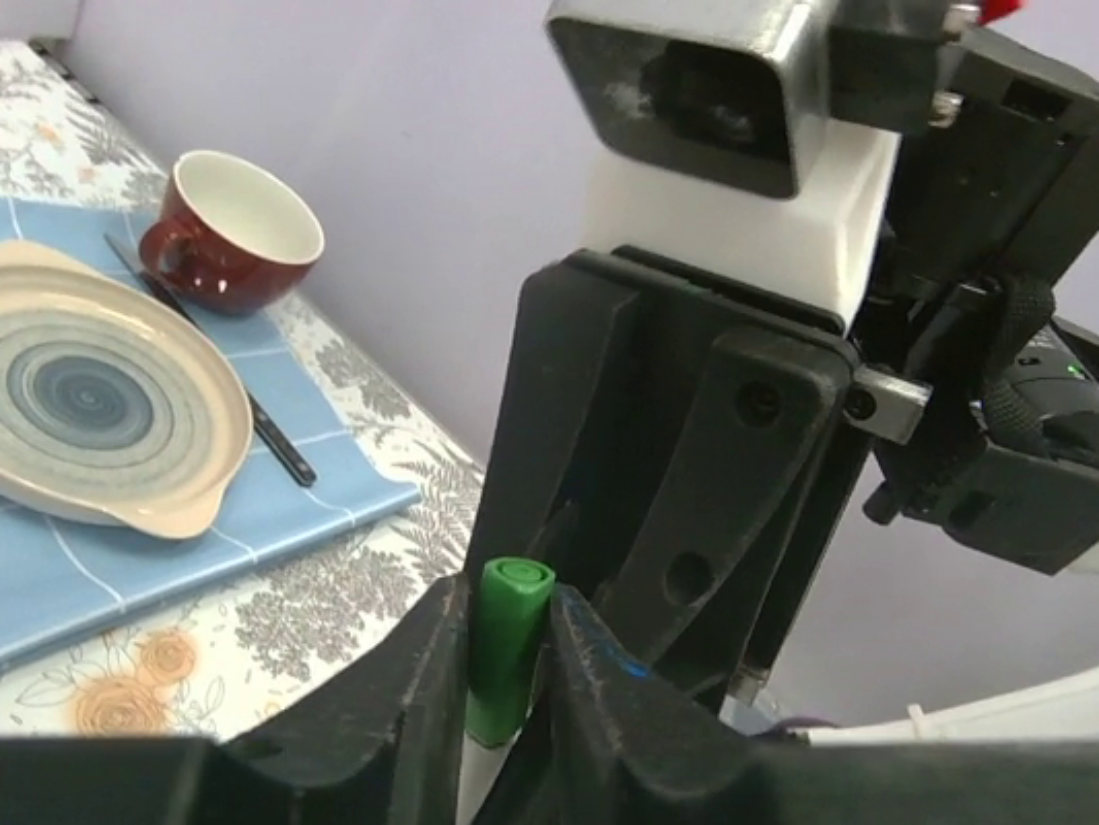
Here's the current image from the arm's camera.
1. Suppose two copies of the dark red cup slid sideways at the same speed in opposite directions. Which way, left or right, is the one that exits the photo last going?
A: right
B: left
A
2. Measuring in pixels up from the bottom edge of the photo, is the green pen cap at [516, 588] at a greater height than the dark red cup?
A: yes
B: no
B
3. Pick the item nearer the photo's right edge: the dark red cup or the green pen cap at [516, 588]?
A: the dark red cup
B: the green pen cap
B
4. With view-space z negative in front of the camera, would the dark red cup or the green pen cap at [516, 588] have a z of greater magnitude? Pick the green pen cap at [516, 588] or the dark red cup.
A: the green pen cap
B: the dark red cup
B
